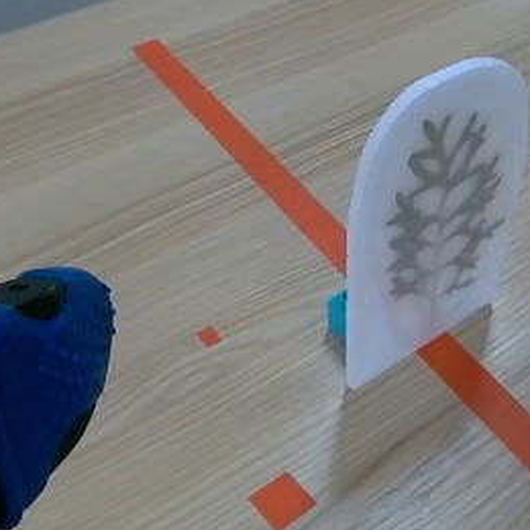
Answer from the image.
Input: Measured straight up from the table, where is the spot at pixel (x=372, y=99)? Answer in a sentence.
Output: Its height is 0.000 m.
